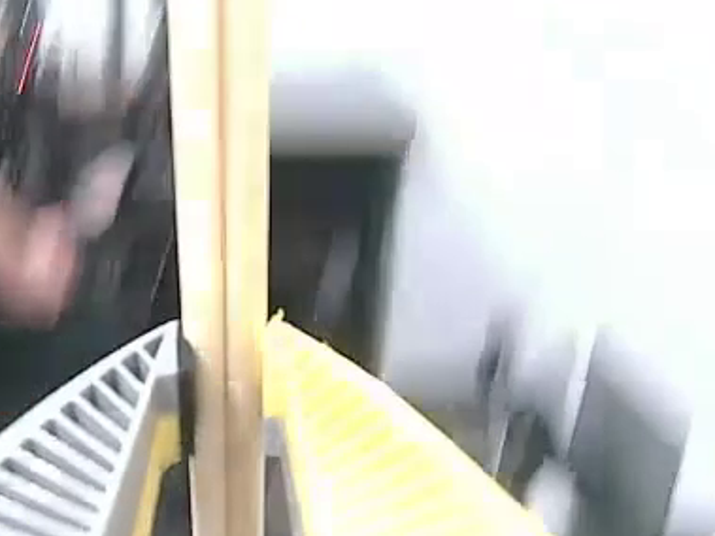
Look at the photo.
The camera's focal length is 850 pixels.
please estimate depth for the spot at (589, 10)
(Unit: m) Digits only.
1.36
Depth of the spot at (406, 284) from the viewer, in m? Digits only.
1.77
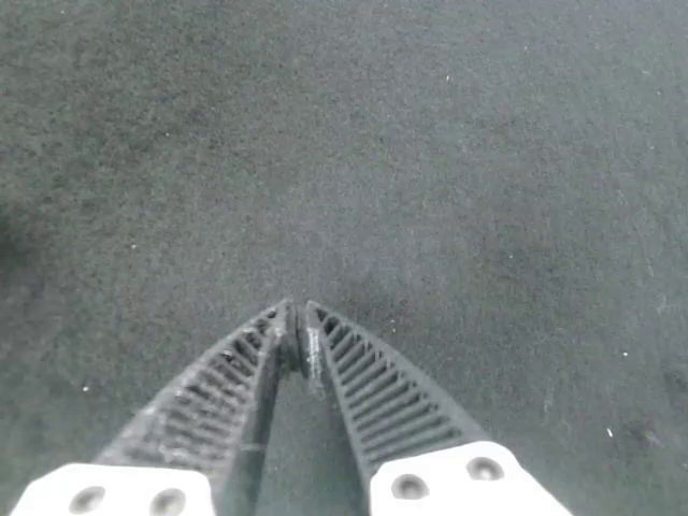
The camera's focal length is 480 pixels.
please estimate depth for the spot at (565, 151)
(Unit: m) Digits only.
0.23
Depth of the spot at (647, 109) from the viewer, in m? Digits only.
0.24
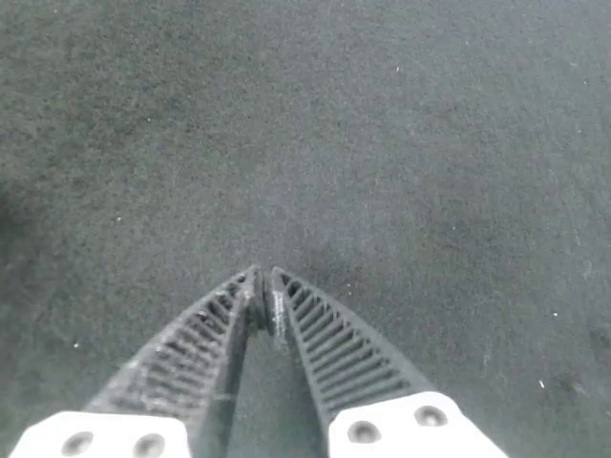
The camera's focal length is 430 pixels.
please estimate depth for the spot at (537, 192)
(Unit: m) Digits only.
0.22
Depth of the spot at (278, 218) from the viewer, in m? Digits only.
0.19
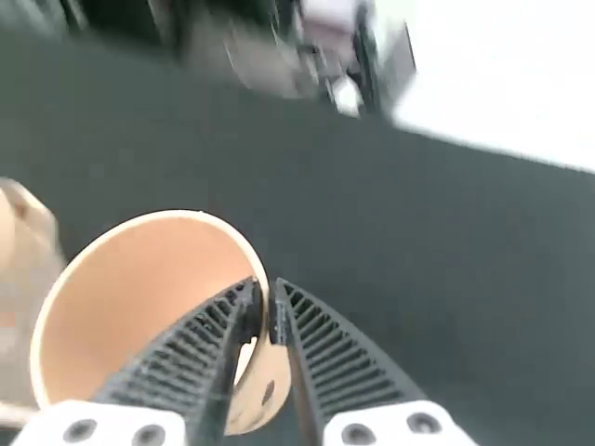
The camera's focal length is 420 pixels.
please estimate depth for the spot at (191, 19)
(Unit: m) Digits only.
1.47
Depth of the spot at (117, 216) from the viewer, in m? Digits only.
0.37
